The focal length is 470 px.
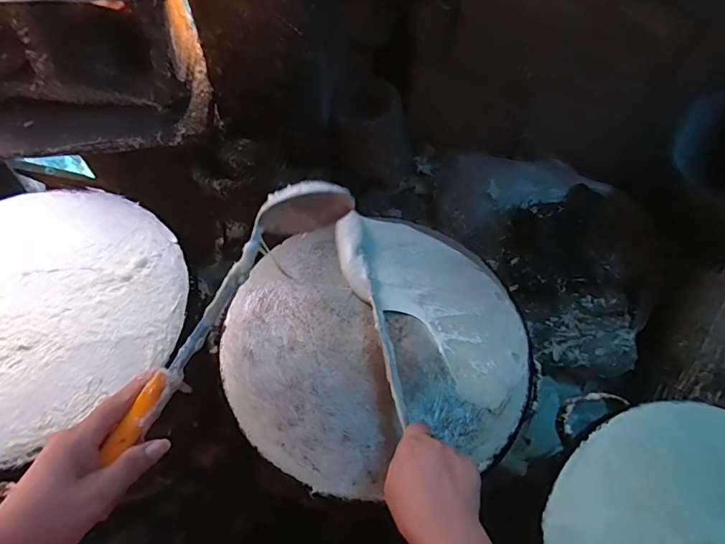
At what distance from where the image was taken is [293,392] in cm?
53.3

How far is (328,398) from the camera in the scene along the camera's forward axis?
53.2 cm

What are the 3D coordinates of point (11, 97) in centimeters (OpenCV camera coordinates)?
(-54.5, -27.0, 72.8)

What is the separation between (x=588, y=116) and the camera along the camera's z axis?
0.912 metres

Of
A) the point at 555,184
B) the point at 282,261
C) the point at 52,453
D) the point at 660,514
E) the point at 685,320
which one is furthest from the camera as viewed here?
the point at 555,184

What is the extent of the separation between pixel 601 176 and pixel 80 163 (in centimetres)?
121.6

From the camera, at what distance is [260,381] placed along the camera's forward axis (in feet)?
1.778

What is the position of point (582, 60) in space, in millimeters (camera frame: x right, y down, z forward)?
(398, -382, 850)

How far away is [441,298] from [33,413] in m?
0.485

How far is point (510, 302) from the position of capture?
0.620 metres

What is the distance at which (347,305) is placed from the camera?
592 millimetres

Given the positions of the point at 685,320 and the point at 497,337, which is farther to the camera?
the point at 685,320

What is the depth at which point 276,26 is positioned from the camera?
28.37 inches

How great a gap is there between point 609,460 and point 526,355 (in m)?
0.138

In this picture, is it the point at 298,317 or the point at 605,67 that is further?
the point at 605,67

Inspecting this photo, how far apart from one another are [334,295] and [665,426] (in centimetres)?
40.3

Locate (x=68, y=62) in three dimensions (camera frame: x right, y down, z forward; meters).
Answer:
(-0.451, -0.322, 0.721)

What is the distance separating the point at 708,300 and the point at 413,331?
1.814 ft

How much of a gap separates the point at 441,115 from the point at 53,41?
0.709m

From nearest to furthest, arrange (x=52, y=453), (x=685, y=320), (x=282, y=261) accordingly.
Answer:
(x=52, y=453), (x=282, y=261), (x=685, y=320)

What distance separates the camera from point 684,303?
32.04 inches

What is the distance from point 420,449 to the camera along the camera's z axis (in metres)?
0.414
